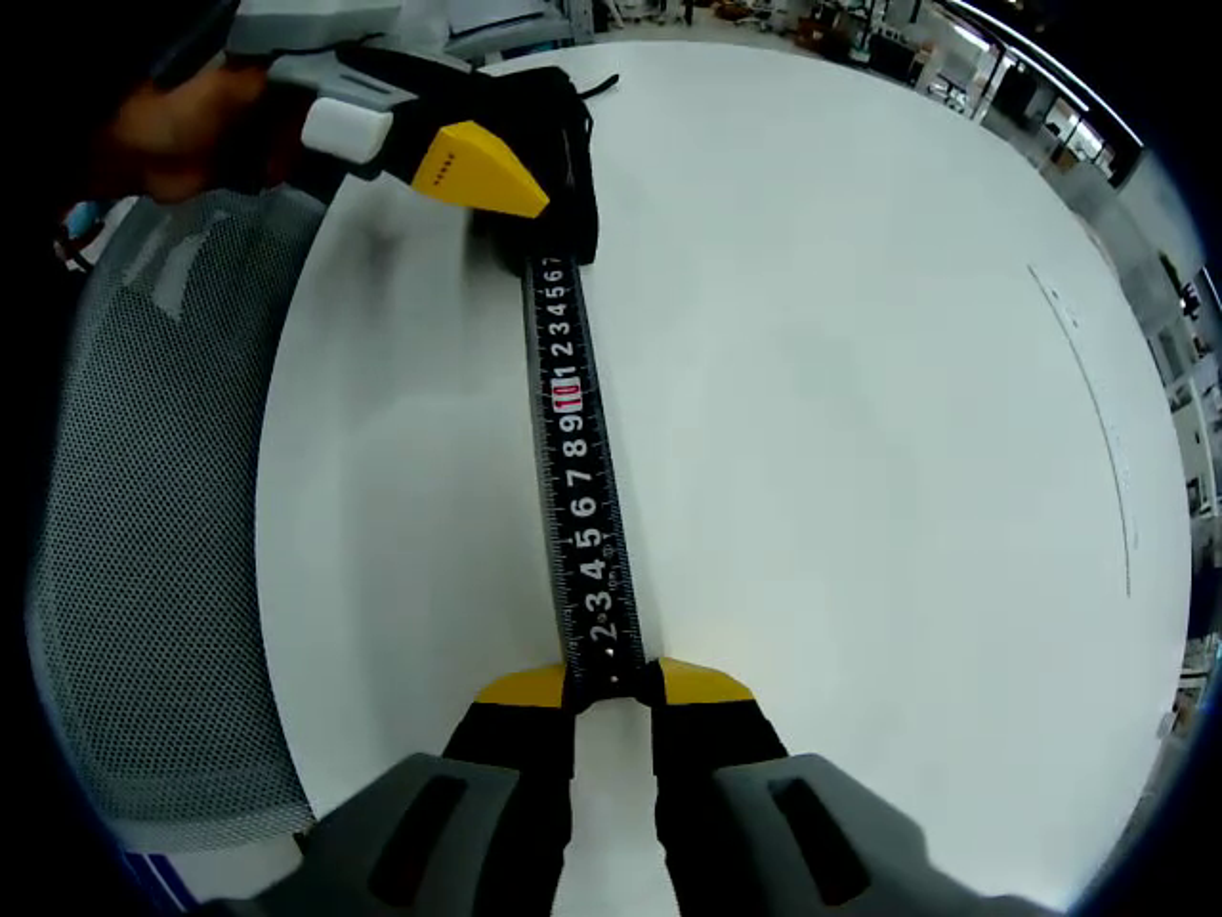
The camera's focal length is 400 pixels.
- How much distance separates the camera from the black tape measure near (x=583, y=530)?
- I'd estimate 12.1 centimeters.
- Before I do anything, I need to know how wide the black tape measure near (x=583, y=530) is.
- Roughly 2.3 centimeters.
